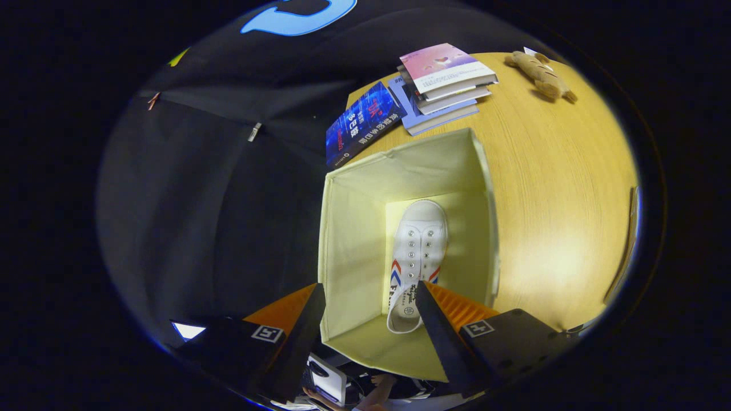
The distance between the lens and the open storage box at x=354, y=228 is 0.287 meters.
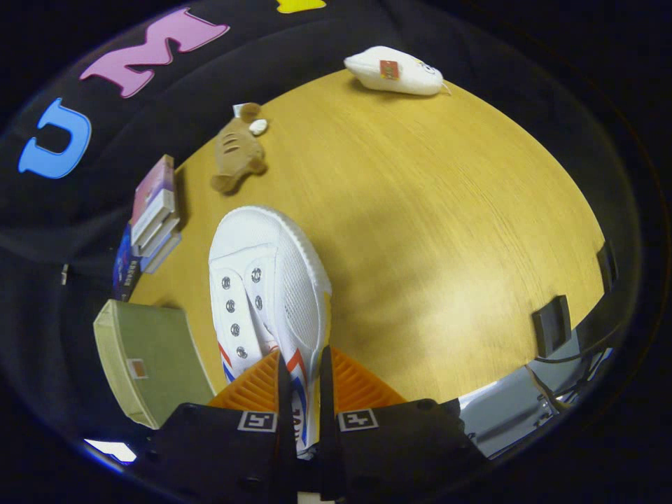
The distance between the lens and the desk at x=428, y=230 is 0.279 meters.
